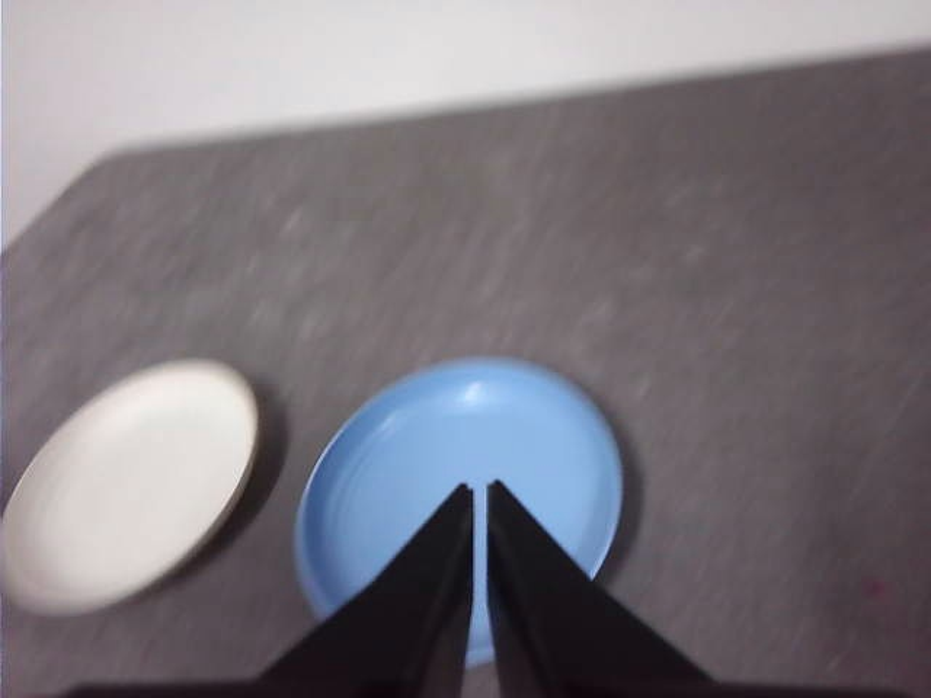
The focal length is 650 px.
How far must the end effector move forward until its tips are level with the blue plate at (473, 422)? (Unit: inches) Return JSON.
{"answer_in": 11.6}
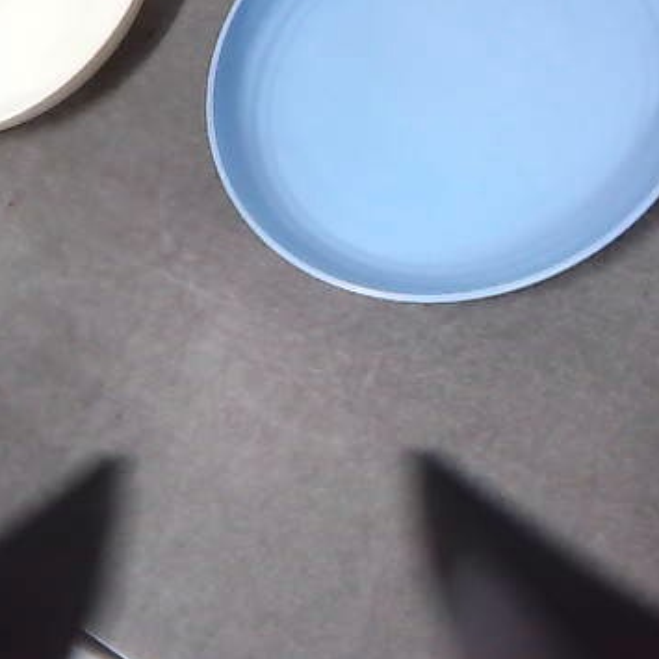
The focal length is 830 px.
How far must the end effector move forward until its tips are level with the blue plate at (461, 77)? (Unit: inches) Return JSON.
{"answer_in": 10.3}
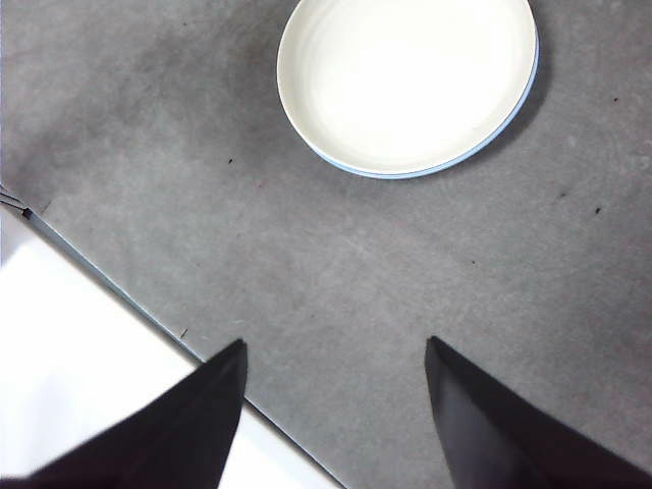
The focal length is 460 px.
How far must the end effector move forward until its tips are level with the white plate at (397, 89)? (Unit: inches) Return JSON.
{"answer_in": 11.9}
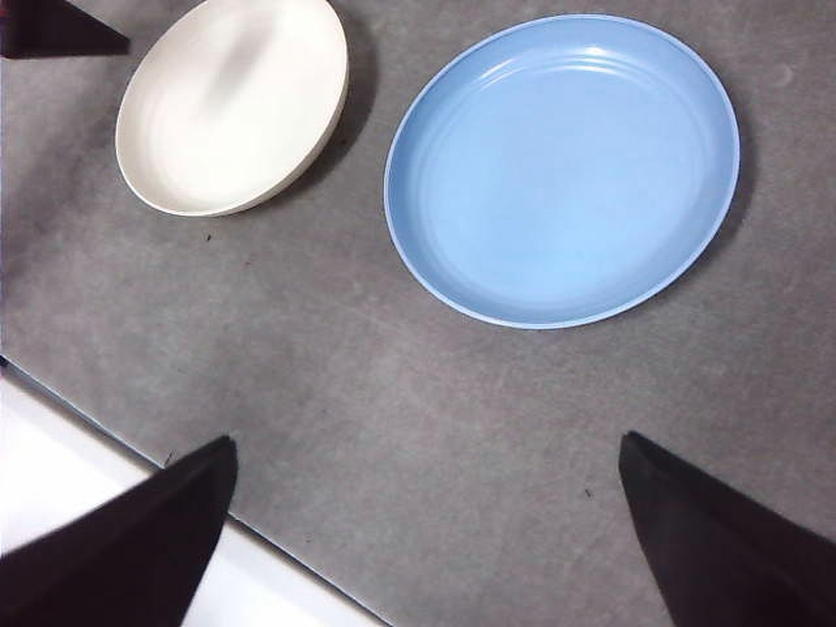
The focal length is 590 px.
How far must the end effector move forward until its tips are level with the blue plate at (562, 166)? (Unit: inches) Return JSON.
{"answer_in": 10.4}
